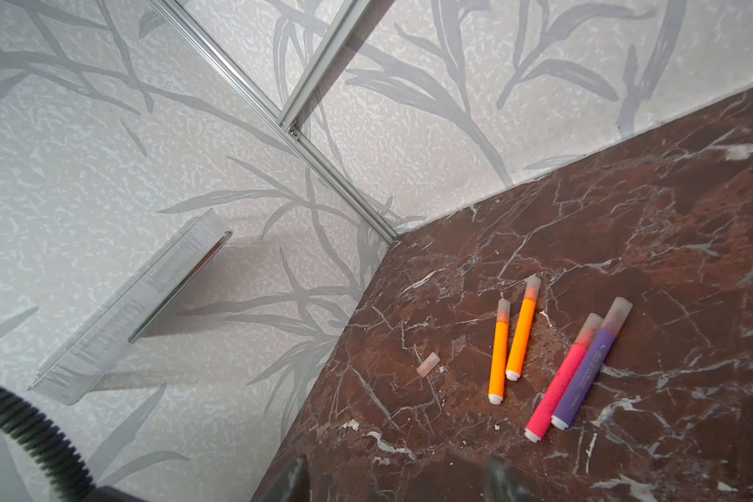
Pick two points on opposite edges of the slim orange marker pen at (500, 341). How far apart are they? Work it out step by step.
Actual size ~ 13.3 cm
Edge pixels: (495, 404), (505, 299)
Size in the image = sqrt((505 - 495)**2 + (404 - 299)**2) = 105 px
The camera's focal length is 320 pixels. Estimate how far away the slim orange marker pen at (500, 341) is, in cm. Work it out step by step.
Distance from the camera = focal length * actual size / size in the image = 320 * 13.3 / 105 = 40.5 cm
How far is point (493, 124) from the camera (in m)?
0.577
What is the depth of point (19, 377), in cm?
51.4
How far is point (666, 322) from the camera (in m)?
0.285
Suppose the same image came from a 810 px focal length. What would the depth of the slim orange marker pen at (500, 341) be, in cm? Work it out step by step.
Distance from the camera = focal length * actual size / size in the image = 810 * 13.3 / 105 = 102.6 cm
